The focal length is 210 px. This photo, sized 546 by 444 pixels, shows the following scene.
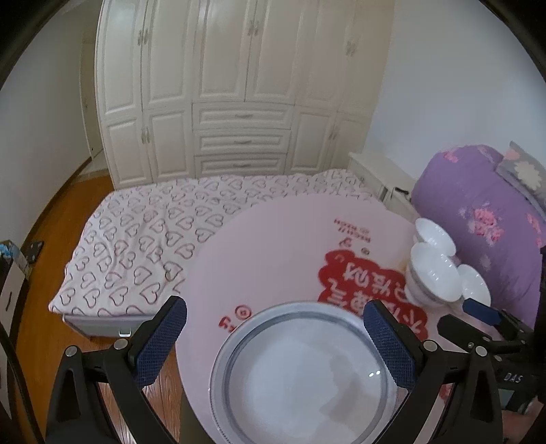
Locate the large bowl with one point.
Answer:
[432,273]

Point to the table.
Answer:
(273, 246)

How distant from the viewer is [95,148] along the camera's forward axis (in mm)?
2287
